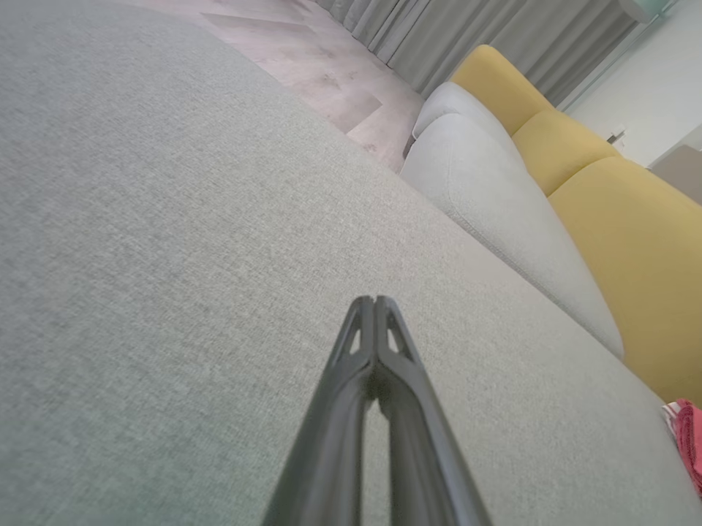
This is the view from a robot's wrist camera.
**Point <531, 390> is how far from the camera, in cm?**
27 cm

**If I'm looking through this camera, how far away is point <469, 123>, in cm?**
133 cm

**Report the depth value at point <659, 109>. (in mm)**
1775 mm

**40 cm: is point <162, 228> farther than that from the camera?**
nope

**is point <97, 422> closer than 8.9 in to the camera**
yep

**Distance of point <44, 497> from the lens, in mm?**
101 mm

